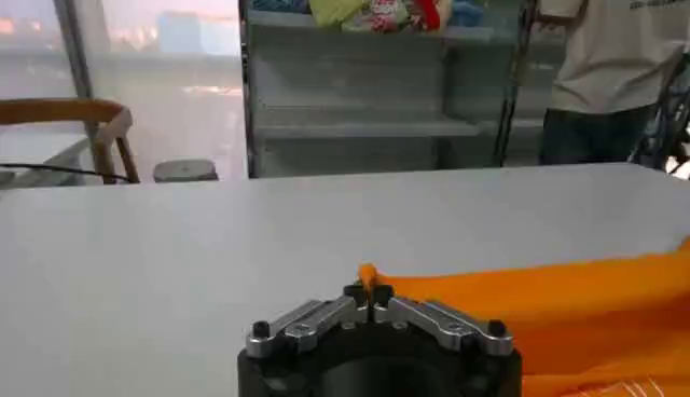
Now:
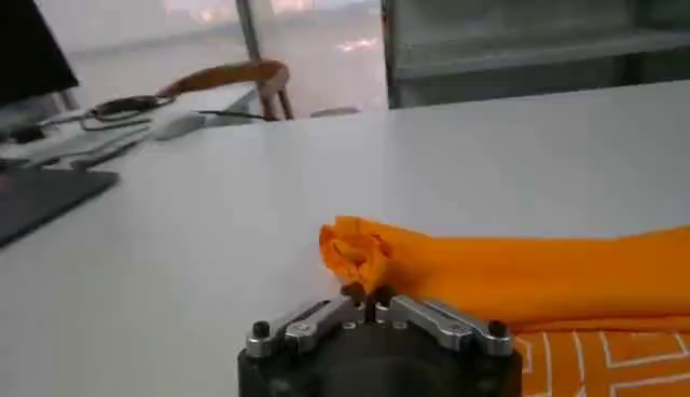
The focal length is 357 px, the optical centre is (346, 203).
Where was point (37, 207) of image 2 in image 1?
out of view
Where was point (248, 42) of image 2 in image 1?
[76, 75]
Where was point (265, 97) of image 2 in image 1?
[99, 144]
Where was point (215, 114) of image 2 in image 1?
[27, 168]
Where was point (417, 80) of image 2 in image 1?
[274, 138]
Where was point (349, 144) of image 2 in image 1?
[218, 218]
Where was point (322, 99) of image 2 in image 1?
[170, 148]
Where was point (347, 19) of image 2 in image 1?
[201, 71]
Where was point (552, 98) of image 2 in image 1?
[402, 177]
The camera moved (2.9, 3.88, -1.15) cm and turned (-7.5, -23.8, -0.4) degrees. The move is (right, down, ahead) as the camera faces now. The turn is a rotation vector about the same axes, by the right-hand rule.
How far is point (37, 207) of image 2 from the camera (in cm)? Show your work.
Same point in image 1: out of view, so can't triangulate
Depth by eye ~ 42.5 cm
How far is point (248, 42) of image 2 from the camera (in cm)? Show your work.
Same point in image 1: (76, 75)
Lens distortion: small
With the camera's turn undone = (76, 75) rotated by (7.5, 23.8, 0.4) degrees = (255, 48)
Disparity in x = 255 - 248 = 7 px, too small to triangulate
Depth by eye ~ 180.3 cm
